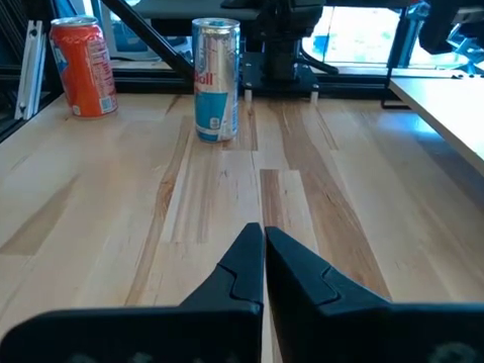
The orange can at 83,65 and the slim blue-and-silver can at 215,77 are 17.8 cm apart.
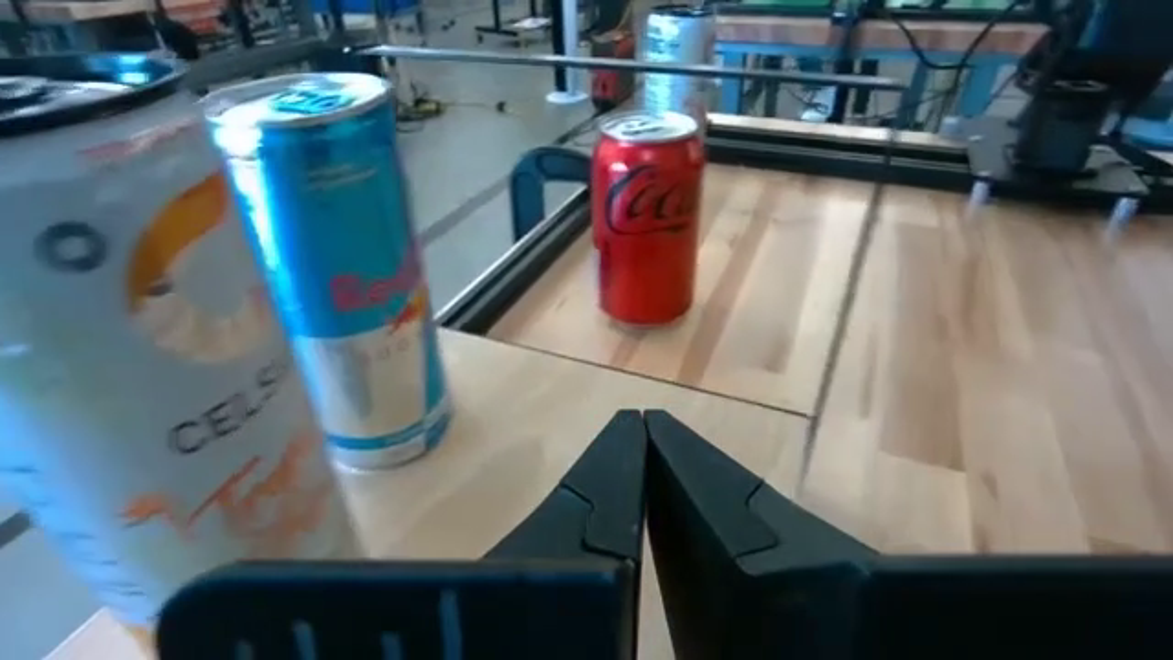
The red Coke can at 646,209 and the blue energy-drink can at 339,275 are 19.5 cm apart.
